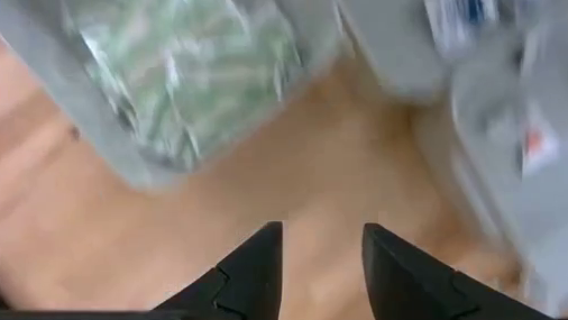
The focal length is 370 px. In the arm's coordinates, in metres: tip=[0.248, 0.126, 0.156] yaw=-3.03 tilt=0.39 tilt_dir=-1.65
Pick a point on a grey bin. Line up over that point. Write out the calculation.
Grey bin: at (15, 1)
Going straight down, the gripper lands at: (289, 215)
Offset right in the picture ≈ -0.163 m
Offset up in the picture ≈ 0.127 m
Picture right, in the arm's axes = (cos(yaw), sin(yaw)) = (cos(-3.03), sin(-3.03)) = (-0.994, -0.111)
Picture up, in the arm's axes = (-sin(yaw), cos(yaw)) = (0.111, -0.994)
Move = offset right × picture right + offset up × picture up = -0.163 × (-0.994, -0.111) + 0.127 × (0.111, -0.994) = (0.176, -0.108) m
New position = tip + move = (0.248, 0.126) + (0.176, -0.108) = (0.424, 0.018) m
Length of the move = √(0.176² + (-0.108)²) = 0.206 m
Already lined up (within 0.02 m)? 0.206 ≥ 0.02, so no
